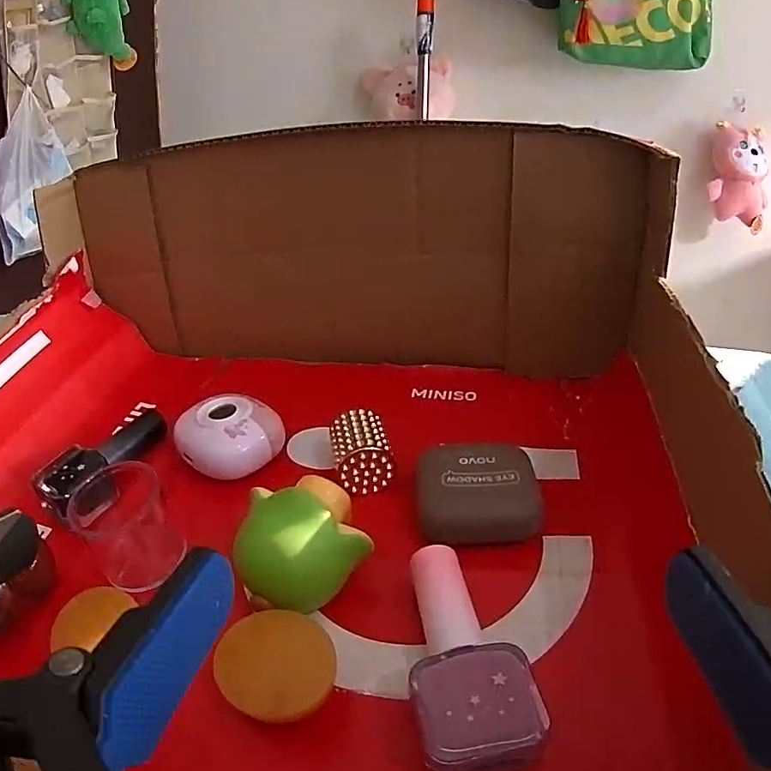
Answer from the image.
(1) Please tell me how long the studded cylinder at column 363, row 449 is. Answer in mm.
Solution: 37
